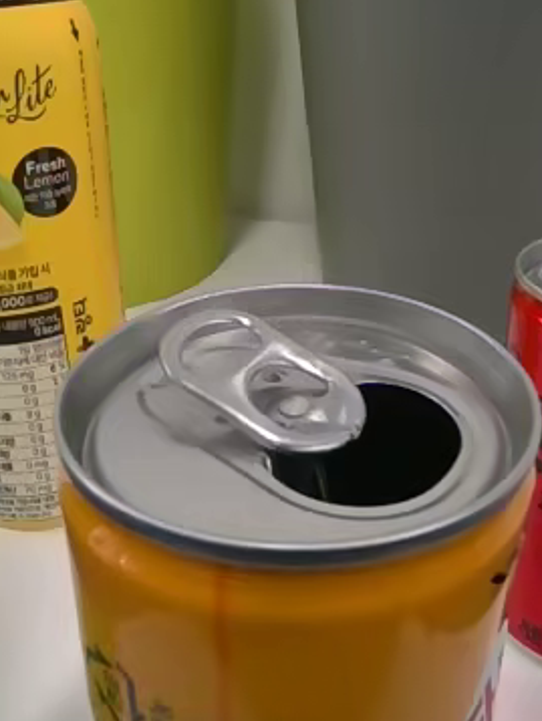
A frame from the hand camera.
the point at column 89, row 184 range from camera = 225 mm
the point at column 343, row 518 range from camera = 74 mm
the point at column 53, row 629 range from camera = 233 mm
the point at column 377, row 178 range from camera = 321 mm
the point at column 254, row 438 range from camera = 86 mm
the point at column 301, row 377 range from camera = 94 mm
